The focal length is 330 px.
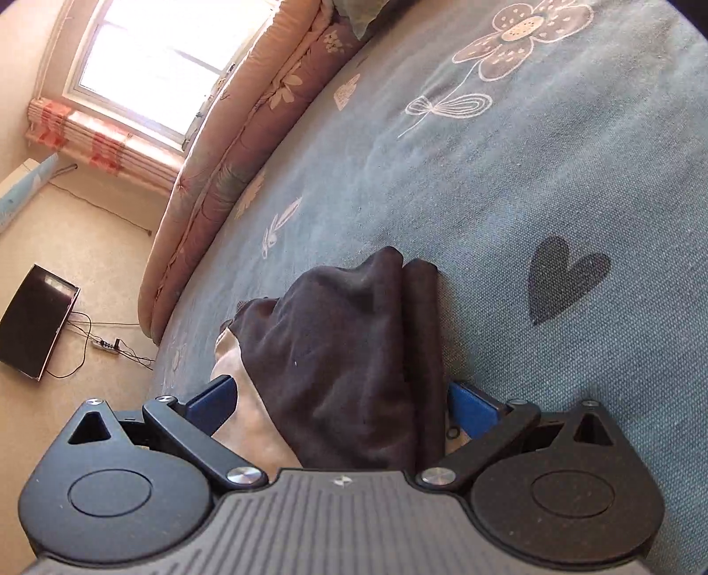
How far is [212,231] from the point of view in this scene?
1011 mm

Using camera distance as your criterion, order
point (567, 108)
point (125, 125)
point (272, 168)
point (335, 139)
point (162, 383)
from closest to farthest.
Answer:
1. point (567, 108)
2. point (335, 139)
3. point (272, 168)
4. point (162, 383)
5. point (125, 125)

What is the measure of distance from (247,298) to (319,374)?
30.4cm

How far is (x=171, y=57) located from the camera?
171.7 cm

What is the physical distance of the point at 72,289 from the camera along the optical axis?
1.626 m

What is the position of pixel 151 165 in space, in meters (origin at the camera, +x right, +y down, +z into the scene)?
(-1.523, -1.100, 2.133)

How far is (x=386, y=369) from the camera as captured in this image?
6.00 inches

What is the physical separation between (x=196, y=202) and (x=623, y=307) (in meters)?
1.092

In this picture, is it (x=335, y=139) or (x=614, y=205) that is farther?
(x=335, y=139)

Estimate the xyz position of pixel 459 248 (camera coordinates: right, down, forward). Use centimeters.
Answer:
(6.2, -3.0, 16.7)

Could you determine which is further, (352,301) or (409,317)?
(352,301)

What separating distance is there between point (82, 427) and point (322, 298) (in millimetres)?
163

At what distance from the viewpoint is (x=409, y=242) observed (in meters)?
0.204

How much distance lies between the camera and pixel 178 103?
6.730ft

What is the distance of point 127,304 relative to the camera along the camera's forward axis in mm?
2002

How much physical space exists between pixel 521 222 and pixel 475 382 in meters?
0.079

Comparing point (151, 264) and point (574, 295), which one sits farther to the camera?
point (151, 264)

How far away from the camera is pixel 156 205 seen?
250.0 centimetres

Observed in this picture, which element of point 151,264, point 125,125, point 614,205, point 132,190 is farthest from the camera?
point 132,190

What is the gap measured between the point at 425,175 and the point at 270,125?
0.708 m

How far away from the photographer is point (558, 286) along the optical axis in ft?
0.372

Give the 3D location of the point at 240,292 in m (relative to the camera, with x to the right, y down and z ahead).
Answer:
(-0.162, -0.018, 0.499)

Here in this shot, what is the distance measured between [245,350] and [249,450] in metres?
0.079
